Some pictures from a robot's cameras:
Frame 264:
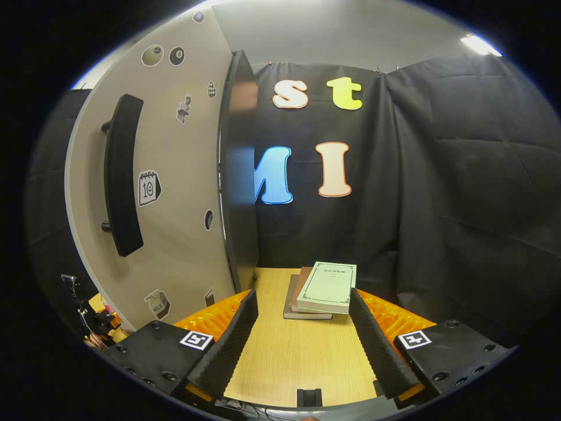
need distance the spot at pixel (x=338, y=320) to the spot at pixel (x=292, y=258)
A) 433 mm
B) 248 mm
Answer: A)
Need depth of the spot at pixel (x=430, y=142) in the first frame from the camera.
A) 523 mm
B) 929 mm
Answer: A)
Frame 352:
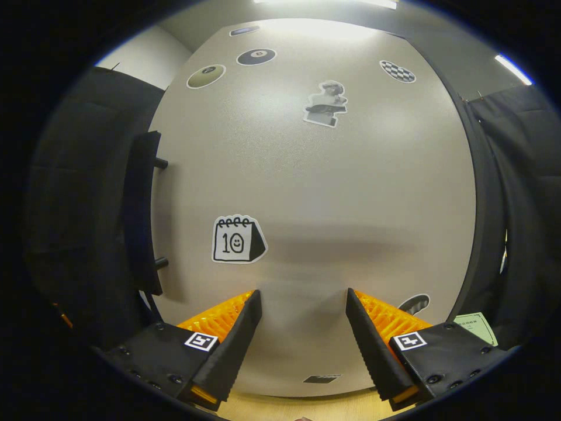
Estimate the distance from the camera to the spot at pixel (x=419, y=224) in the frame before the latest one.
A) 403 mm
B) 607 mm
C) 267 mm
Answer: B)
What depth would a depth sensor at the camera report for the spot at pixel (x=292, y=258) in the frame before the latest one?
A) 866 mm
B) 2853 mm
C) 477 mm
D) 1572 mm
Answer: A)
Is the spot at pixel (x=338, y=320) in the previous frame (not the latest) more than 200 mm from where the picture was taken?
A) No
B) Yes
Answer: B)
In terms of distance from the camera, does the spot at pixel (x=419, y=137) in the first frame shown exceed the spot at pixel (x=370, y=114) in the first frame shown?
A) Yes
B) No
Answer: B)
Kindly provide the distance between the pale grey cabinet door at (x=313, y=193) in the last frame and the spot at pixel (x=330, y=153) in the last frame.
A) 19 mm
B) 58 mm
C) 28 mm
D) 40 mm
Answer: D)
